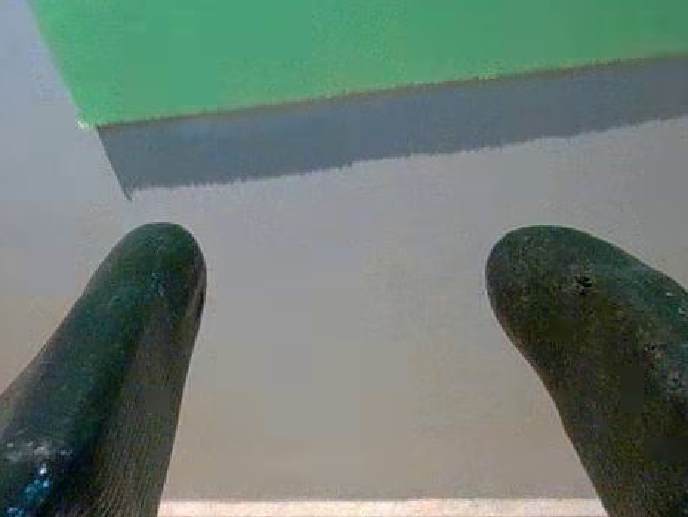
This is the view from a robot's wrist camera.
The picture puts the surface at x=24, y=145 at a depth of 15.6 inches.
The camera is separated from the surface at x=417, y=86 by 14.2 inches.
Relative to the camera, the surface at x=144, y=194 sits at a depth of 16.5 inches.
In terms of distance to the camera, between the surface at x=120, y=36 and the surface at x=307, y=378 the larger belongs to the surface at x=307, y=378.
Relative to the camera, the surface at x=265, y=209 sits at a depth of 16.7 inches.
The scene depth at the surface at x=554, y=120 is 14.7 inches.
